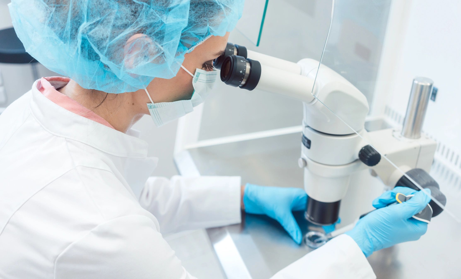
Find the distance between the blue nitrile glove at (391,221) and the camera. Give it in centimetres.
approximately 77.3 cm
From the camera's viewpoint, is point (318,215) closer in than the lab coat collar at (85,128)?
no
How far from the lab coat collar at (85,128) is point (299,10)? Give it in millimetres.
approximately 368 mm
